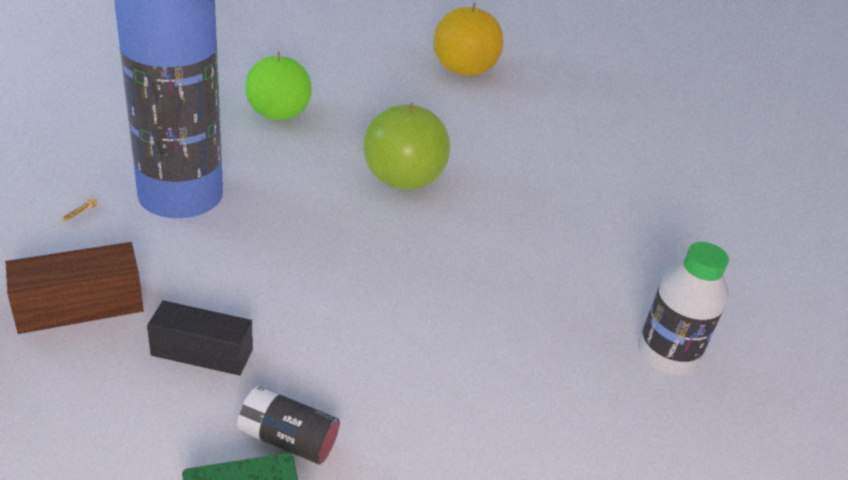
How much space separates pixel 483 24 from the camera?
987 millimetres

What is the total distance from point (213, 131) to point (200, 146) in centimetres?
1.7

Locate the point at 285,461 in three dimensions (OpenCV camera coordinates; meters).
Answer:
(-0.087, 0.138, 0.549)

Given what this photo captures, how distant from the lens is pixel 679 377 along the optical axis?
2.277 ft

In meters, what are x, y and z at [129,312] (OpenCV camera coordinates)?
(-0.228, 0.056, 0.680)

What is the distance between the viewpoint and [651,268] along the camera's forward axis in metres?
0.80

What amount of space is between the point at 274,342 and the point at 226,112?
335 millimetres

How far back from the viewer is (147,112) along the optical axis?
0.71 metres

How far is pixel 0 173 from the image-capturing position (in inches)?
31.39

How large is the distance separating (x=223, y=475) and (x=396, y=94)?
552mm

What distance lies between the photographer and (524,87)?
40.56 inches

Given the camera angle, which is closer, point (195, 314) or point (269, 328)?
point (195, 314)

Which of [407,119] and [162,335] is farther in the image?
[407,119]

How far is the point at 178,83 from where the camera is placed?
0.69m

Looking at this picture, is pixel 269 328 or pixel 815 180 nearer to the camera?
pixel 269 328

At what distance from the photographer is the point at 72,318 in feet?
2.17

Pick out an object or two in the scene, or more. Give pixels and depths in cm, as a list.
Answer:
- battery [288,424]: 57.9 cm
- bottle [685,310]: 65.5 cm

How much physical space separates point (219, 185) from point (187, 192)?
1.43 inches
